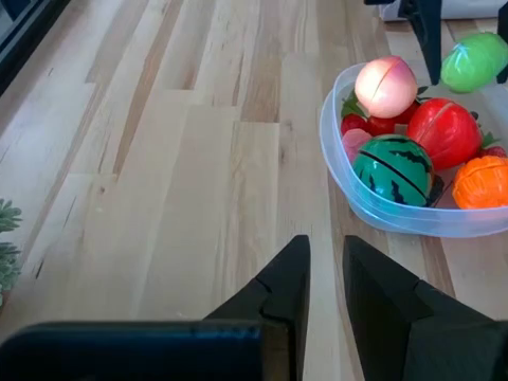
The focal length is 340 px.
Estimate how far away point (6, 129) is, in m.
0.308
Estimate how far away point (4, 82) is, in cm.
33.7
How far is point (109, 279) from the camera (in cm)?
23.9
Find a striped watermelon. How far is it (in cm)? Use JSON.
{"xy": [394, 168], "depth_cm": 23.8}
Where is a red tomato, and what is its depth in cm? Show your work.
Pixel: (446, 129)
Opposite edges: (422, 104), (468, 159)
Size in the image = sqrt((468 - 422)^2 + (159 - 104)^2) = 72 px
True size ≈ 5.6 cm
Distance from the camera = focal length * true size / size in the image = 340 * 5.6 / 72 = 26.4 cm
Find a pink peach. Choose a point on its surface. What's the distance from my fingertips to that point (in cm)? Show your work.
Where the fingertips would meet: at (333, 253), depth ≈ 11.0 cm
Pink peach: at (385, 87), depth ≈ 27.5 cm
Forward = object depth - fingertip depth = 27.5 - 11.0 = 16.5 cm
Right of the fingertips ≈ 5.8 cm
Down from the fingertips ≈ -10.4 cm
Straight-line distance = sqrt(forward^2 + right^2 + down^2) = sqrt(16.5^2 + 5.8^2 + (-10.4)^2) = 20.3 cm
